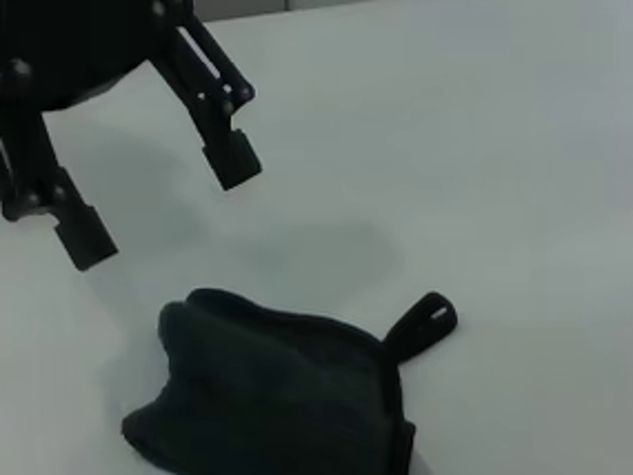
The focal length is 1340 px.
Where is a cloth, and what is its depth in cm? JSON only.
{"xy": [280, 411], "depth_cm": 47.3}
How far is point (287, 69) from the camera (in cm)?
73.9
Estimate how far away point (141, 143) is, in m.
0.67
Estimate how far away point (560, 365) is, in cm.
53.6
